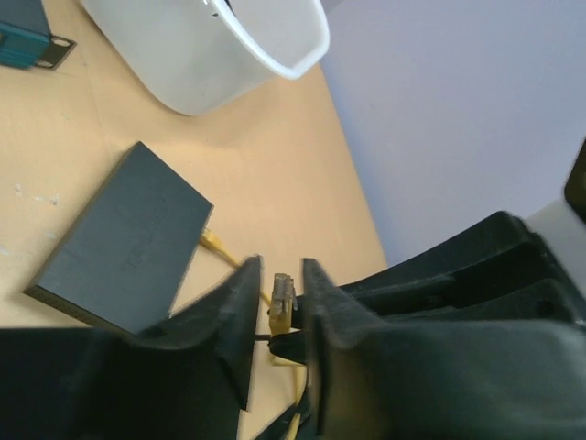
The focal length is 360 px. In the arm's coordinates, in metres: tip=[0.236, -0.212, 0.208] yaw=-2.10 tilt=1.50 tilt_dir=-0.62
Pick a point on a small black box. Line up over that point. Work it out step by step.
Small black box: at (114, 272)
Going straight down, the gripper lands at: (64, 341)
Gap right in the picture ≈ 0.010 m
Gap up in the picture ≈ 0.050 m
Picture right, in the arm's axes = (cos(yaw), sin(yaw)) = (cos(-2.10), sin(-2.10)) = (-0.505, -0.863)
Picture up, in the arm's axes = (-sin(yaw), cos(yaw)) = (0.863, -0.505)
Move = gap right × picture right + gap up × picture up = 0.010 × (-0.505, -0.863) + 0.050 × (0.863, -0.505) = (0.038, -0.034) m
Goal = tip + move = (0.236, -0.212) + (0.038, -0.034) = (0.274, -0.246) m
Distance to move = √(0.038² + (-0.034)²) = 0.051 m
Already lined up (within 0.02 m)? 0.051 ≥ 0.02, so no
